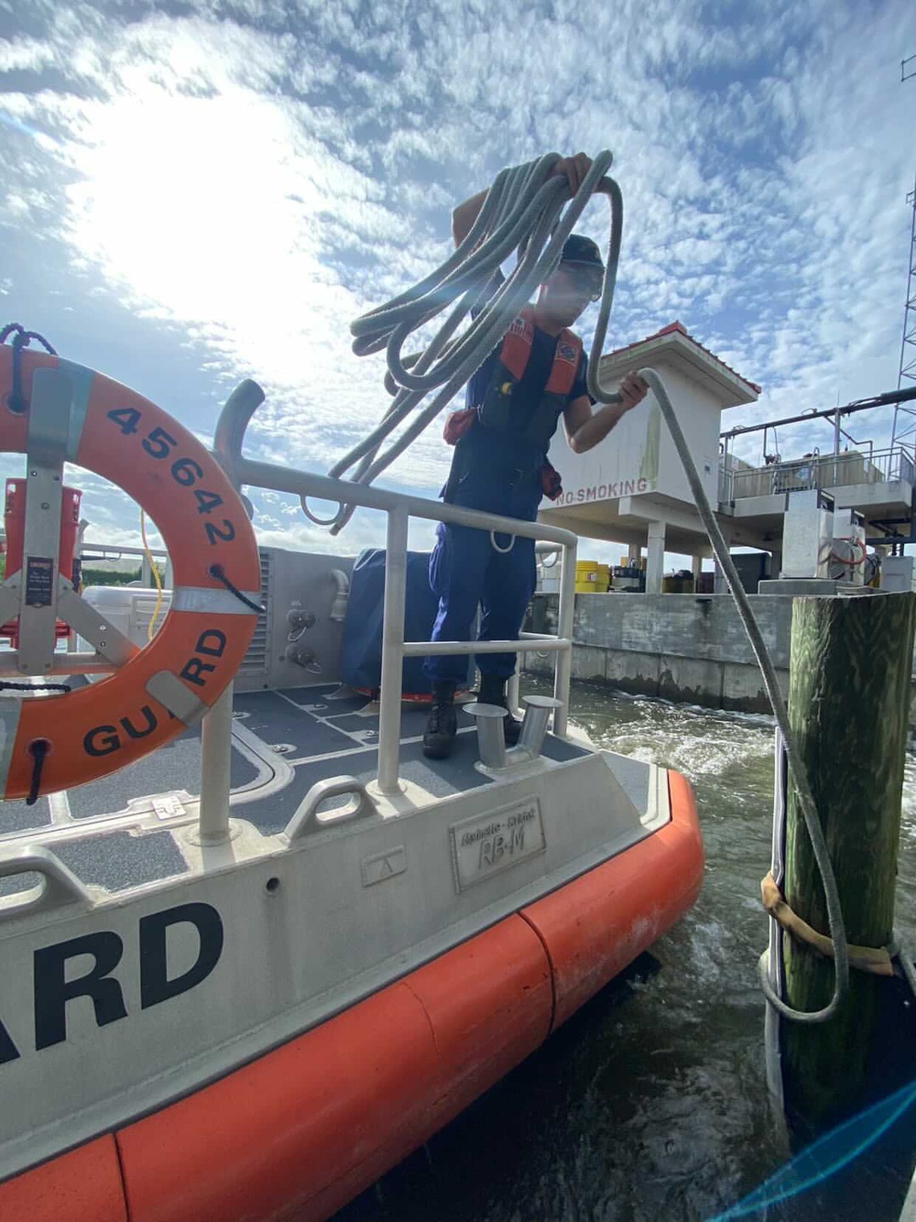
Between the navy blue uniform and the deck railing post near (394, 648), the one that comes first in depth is the deck railing post.
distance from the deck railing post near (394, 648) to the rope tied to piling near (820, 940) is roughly 4 ft
